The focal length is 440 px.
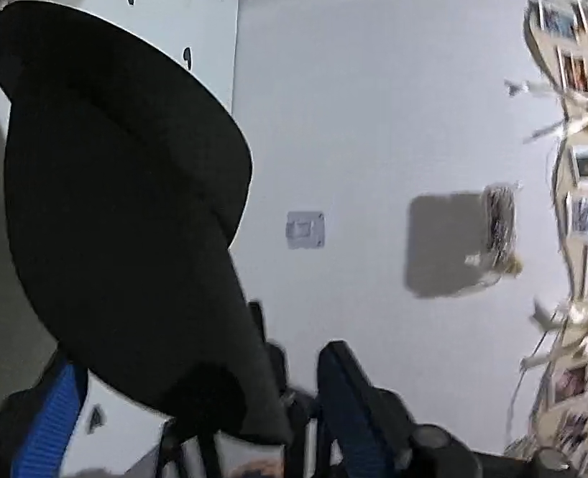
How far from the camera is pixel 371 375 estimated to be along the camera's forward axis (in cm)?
65.6

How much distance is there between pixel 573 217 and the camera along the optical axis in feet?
2.059

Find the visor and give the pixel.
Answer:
[126,203]

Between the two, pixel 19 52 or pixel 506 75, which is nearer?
pixel 19 52

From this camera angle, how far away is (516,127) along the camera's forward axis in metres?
0.646

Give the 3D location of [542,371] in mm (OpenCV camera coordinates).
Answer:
(421, 212, 625)

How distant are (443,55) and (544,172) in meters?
0.250

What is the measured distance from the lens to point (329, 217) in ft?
2.206

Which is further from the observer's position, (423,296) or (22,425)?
(423,296)

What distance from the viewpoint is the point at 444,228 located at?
2.147 ft

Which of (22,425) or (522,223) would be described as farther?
(522,223)

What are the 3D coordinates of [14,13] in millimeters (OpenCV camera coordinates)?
(-124, -108, 155)

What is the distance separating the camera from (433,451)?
0.239 ft

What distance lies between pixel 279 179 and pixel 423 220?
23.2 centimetres

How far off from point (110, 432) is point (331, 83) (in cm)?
58.6

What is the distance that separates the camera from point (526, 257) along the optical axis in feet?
2.089

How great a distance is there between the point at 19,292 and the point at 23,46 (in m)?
0.150

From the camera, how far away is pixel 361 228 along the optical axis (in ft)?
2.189
